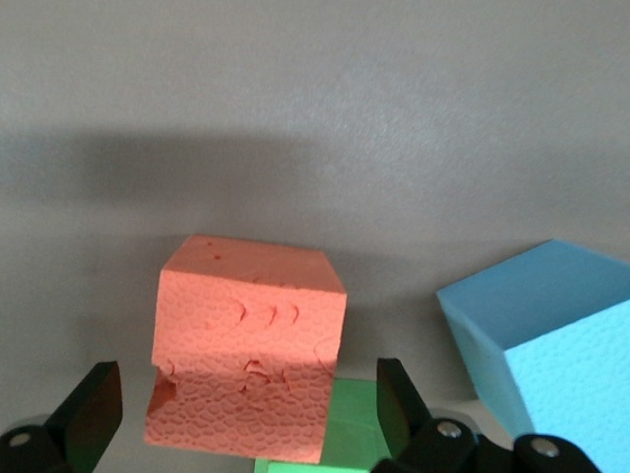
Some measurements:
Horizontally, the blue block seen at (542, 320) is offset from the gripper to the right.
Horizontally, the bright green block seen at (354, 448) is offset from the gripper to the right.
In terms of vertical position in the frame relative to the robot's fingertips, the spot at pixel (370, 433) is further down.
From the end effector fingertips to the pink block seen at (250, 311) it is 4 cm.
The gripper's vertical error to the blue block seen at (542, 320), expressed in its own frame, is 2 cm up.
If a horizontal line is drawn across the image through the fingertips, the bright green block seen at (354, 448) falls below it.
